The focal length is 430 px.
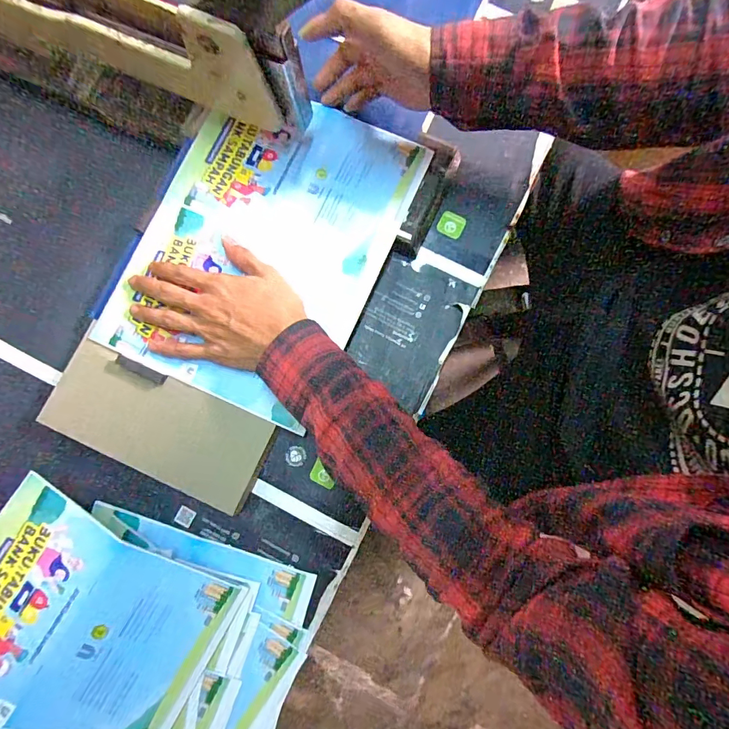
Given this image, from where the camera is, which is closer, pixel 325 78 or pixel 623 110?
pixel 623 110

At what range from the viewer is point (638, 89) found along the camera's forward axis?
11.93 inches

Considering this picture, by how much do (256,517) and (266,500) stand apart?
1.9cm

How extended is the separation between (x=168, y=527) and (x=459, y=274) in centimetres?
37.7

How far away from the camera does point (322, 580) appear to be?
0.400 meters

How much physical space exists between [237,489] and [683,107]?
0.465 meters

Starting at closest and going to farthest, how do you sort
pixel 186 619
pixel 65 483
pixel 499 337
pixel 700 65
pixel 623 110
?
1. pixel 700 65
2. pixel 623 110
3. pixel 186 619
4. pixel 65 483
5. pixel 499 337

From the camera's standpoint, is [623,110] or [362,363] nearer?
[623,110]

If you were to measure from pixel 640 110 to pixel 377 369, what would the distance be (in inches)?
11.49

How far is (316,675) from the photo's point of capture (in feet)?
3.721

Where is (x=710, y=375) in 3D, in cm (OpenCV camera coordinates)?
(23.6, 0.7, 29.2)

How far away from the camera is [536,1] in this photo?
478 millimetres

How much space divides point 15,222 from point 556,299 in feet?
2.031

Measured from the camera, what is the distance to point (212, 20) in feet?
0.964

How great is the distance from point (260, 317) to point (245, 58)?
7.58 inches

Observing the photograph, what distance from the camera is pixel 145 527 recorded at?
40.4 cm

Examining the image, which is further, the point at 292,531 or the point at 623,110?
the point at 292,531

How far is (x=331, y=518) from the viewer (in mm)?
406

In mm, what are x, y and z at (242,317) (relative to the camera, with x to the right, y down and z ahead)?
(-103, -40, 362)

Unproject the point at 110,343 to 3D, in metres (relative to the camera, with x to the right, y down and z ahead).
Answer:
(-0.241, -0.020, 0.403)

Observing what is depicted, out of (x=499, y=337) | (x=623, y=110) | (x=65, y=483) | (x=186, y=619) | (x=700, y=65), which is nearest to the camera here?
(x=700, y=65)

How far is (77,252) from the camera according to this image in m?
0.464

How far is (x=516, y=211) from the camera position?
44.4 centimetres
